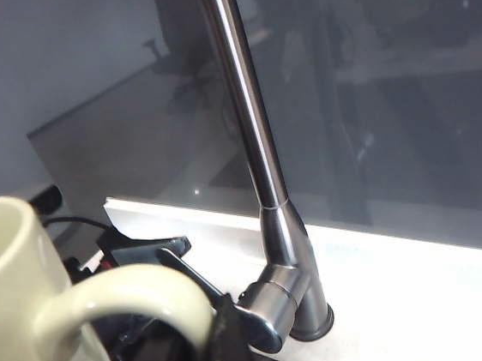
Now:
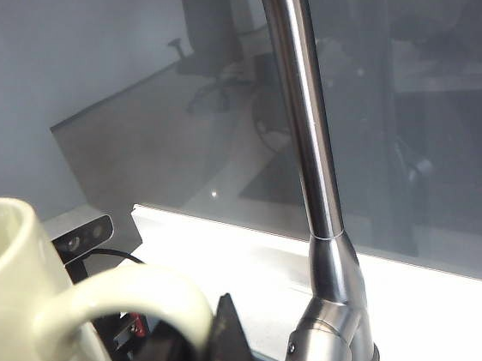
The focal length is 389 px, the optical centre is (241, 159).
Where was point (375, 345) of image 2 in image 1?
[328, 305]
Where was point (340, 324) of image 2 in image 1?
[291, 285]
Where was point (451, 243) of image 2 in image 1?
[389, 209]
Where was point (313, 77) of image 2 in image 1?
[246, 64]
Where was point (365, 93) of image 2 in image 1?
[302, 78]
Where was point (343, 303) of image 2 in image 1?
[293, 266]
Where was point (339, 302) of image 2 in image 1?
[289, 265]
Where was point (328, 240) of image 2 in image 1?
[274, 209]
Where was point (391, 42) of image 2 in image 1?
[317, 31]
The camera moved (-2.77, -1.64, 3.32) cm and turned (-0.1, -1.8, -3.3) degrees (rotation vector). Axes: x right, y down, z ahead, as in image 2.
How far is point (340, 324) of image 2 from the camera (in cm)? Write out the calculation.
In image 1: (291, 285)
Lens distortion: small
With the camera's turn undone = (291, 285) rotated by (0.1, 1.8, 3.3) degrees = (296, 288)
Parallax in x = 296 - 340 = -44 px
Pixels from centre = 296 - 241 = 55 px
Depth = (focal length * move right - pixels from centre * move ahead) / parallax = (389 * (-2.77) - 55 * 3.32) / (-44) = (-1077.53 - 182.6) / (-44) = -1260.13 / (-44) = 28.6 cm
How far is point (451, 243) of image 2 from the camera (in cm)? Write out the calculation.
In image 1: (389, 209)
Lens distortion: small
With the camera's turn undone = (389, 209) rotated by (0.1, 1.8, 3.3) degrees = (400, 218)
Parallax in x = 400 - 451 = -51 px
Pixels from centre = 400 - 241 = 159 px
Depth = (focal length * move right - pixels from centre * move ahead) / parallax = (389 * (-2.77) - 159 * 3.32) / (-51) = (-1077.53 - 527.88) / (-51) = -1605.41 / (-51) = 31.5 cm
